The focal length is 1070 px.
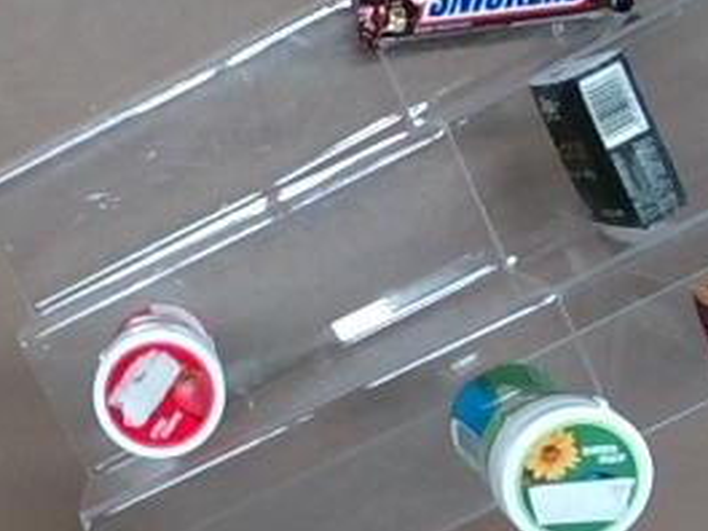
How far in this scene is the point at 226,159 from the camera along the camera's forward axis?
0.561 metres

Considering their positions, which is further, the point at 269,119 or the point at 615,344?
the point at 269,119

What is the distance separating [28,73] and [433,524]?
1.013ft

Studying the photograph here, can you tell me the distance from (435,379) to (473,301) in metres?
0.047

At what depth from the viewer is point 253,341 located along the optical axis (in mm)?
576

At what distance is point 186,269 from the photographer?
1.844 feet

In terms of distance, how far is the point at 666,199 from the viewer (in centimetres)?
47.4

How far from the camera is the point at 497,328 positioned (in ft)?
1.701

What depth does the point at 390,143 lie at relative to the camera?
574mm

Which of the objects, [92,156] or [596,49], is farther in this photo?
[92,156]

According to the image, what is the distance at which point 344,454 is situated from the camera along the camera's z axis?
1.899 feet

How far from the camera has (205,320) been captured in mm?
570

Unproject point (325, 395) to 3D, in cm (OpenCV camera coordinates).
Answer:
(-1.4, 6.4, 52.7)

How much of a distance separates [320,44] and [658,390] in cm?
24.5

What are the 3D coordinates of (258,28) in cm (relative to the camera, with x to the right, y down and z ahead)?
(-5.0, -12.3, 55.7)

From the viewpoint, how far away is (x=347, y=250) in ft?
1.901

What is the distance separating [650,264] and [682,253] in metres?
0.018

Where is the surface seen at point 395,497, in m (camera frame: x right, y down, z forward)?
(0.021, 0.119, 0.548)

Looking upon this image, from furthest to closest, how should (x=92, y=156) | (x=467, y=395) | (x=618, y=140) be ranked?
(x=92, y=156) → (x=618, y=140) → (x=467, y=395)

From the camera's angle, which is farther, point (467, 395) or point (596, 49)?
point (596, 49)

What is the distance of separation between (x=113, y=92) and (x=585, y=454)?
1.040 feet

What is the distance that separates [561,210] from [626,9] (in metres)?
0.106

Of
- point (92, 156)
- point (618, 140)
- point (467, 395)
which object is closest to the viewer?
point (467, 395)
